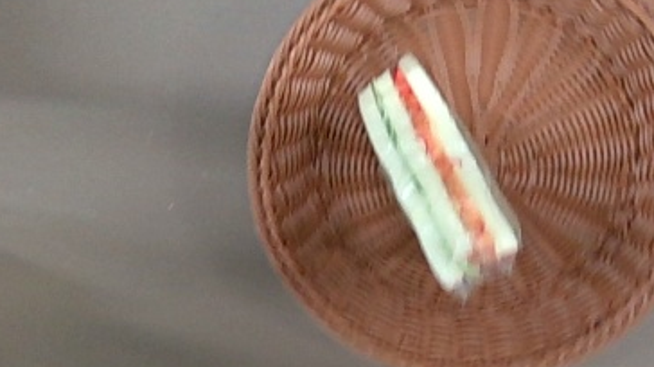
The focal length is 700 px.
**Question:** How much jaw opening does the sandwich require? Round it.
**Answer:** 5 centimeters, roughly.

**Question:** distance the basket @ (613,44) and the sandwich @ (437,173)
Round it.
**Answer:** Just about 15 centimeters.

